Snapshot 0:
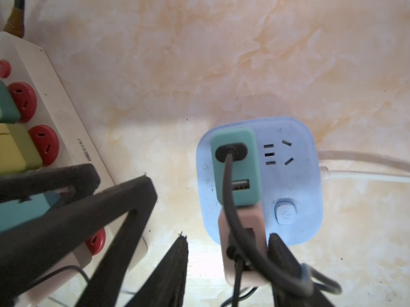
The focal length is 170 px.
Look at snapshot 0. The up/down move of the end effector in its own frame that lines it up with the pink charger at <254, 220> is 14 millimeters up.
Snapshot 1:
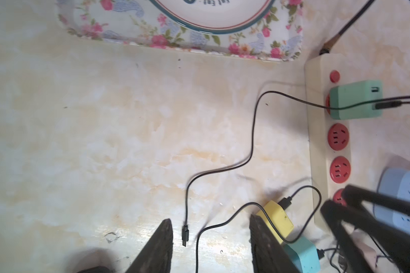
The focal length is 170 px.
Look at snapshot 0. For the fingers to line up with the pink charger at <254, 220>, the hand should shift 14 millimeters to the right.
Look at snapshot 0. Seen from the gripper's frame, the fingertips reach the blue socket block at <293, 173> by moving 51 millimeters to the right, 11 millimeters up and 51 millimeters forward.
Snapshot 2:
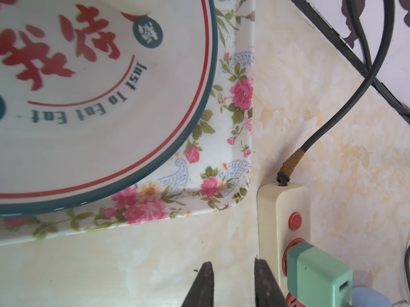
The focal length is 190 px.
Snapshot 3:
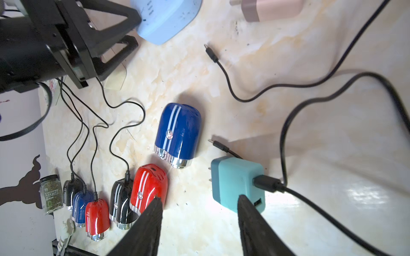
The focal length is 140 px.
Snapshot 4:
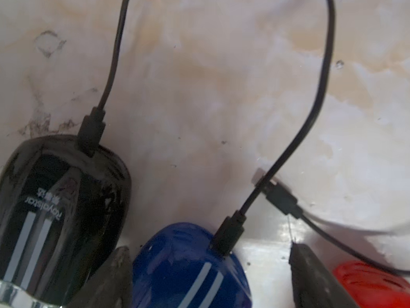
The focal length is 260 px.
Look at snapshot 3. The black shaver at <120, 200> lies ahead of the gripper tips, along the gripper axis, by 95 millimeters.
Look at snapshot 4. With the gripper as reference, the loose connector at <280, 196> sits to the right.
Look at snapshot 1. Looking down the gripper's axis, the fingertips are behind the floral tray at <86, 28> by 155 millimeters.
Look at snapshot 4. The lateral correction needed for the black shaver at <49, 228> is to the left.
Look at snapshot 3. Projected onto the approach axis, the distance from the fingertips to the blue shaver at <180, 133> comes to 79 millimeters.
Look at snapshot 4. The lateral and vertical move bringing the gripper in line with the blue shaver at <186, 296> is 8 millimeters to the left and 15 millimeters down.
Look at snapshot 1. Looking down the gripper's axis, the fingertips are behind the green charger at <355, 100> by 132 millimeters.
